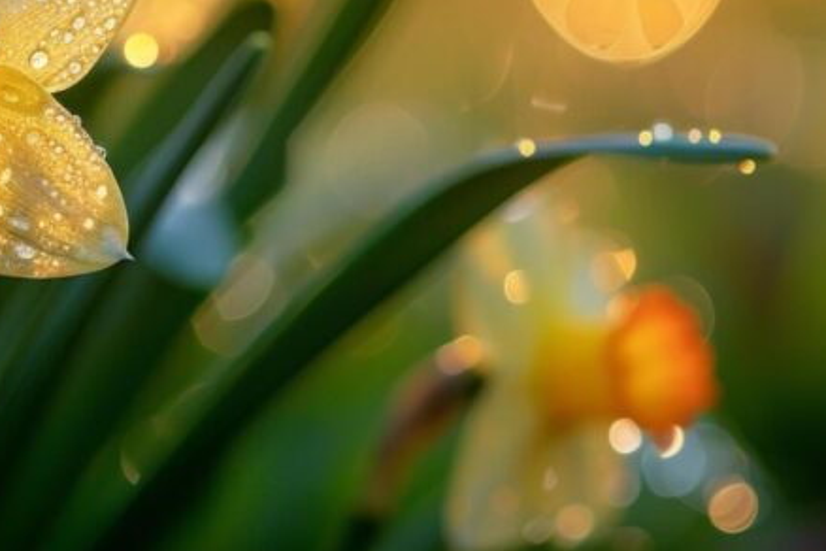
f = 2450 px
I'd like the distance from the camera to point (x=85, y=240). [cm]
Approx. 33.0 centimeters
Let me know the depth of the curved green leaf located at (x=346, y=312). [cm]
Approx. 39.2 centimeters
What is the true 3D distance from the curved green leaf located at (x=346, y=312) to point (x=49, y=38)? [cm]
Approx. 8.4 centimeters
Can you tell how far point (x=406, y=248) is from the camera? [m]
Approx. 0.384 meters
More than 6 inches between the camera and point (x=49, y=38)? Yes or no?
Yes
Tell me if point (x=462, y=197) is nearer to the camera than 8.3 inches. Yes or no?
No
